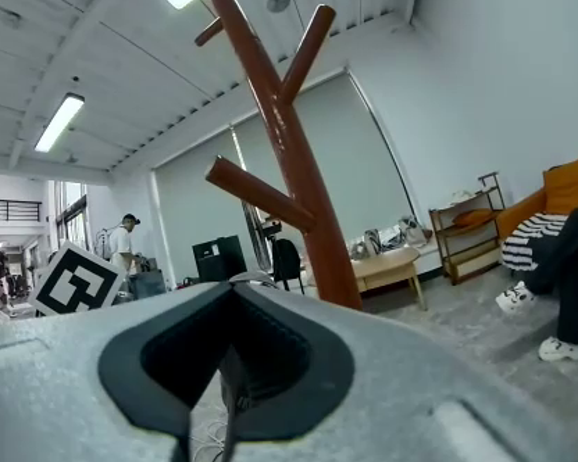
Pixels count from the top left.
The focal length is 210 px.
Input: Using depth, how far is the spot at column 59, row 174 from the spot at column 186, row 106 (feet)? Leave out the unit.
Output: 8.6
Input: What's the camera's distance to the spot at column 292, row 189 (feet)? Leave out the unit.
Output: 0.6
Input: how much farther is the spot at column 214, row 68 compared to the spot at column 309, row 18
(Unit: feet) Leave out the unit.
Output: 0.9
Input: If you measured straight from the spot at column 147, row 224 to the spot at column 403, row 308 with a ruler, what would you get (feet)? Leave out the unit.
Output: 11.6
